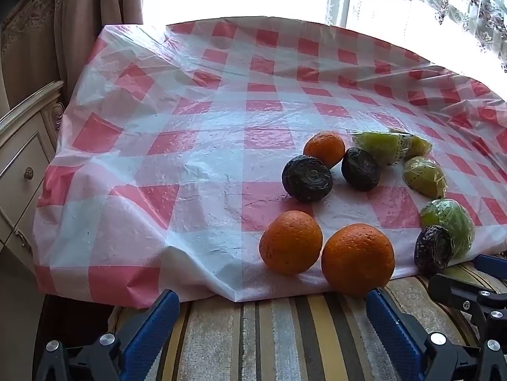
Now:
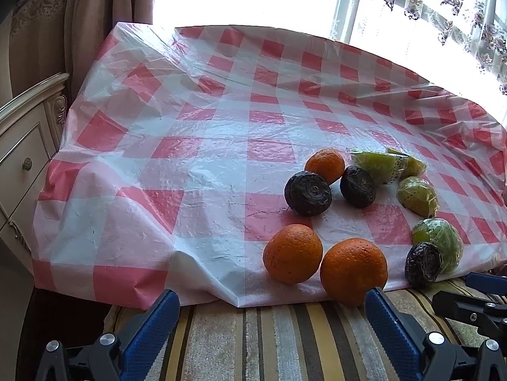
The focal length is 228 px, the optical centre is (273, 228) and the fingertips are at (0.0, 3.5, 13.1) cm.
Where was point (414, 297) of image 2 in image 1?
[423, 286]
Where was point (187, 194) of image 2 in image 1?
[183, 188]
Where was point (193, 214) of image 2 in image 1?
[188, 208]
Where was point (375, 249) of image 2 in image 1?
[380, 236]
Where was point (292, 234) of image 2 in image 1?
[287, 221]
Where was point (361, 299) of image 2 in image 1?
[365, 291]
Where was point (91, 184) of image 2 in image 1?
[86, 186]
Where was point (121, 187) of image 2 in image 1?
[115, 186]
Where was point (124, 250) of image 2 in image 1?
[117, 249]
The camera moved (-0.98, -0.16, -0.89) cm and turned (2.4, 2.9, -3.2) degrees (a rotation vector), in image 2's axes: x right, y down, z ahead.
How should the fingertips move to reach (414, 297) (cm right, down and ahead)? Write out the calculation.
Same point in image 1: (423, 286)
Lens distortion: too large to triangulate
Estimated depth ~ 14.6 cm
Right of the camera ~ 10.9 cm
Down from the camera ~ 5.4 cm
Offset = (right, down, depth) - fingertips = (10.9, 5.4, 14.6) - (0.0, 3.5, 13.1) = (10.9, 1.9, 1.5) cm
Between the fingers? no
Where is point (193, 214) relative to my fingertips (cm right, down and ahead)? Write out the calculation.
Same point in image 1: (188, 208)
Lens distortion: small
Without the rotation = (188, 208) rotated by (-2.4, -2.9, 3.2) degrees = (176, 212)
Disparity in x = 176 - 193 = -17 px
Pixels from centre = 176 - 273 = -97 px
Depth = (focal length * move right - pixels from centre * move ahead) / disparity = (228 * (-0.98) - (-97) * (-0.89)) / (-17) = (-223.44 - 86.33) / (-17) = -309.77 / (-17) = 18.2 cm
Right of the camera ~ -6.7 cm
Down from the camera ~ -1.1 cm
Offset = (right, down, depth) - fingertips = (-6.7, -1.1, 18.2) - (0.0, 3.5, 13.1) = (-6.7, -4.6, 5.1) cm
Between the fingers? no
